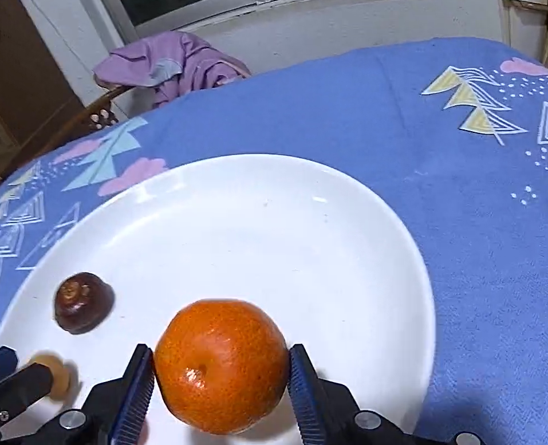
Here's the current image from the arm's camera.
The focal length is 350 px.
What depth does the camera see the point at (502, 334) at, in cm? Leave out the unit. 14.3
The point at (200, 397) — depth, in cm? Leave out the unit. 9.3
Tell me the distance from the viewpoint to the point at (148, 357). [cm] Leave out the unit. 10.0
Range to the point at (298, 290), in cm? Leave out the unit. 18.4
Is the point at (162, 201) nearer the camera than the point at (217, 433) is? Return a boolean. False
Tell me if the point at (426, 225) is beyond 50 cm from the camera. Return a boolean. False
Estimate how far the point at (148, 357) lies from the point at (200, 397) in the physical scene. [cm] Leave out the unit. 2.1
